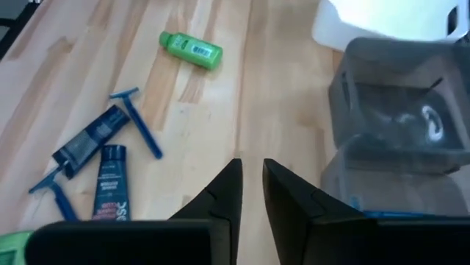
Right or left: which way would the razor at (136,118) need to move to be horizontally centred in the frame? Right
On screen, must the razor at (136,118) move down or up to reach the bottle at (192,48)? Up
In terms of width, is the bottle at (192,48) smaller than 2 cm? No
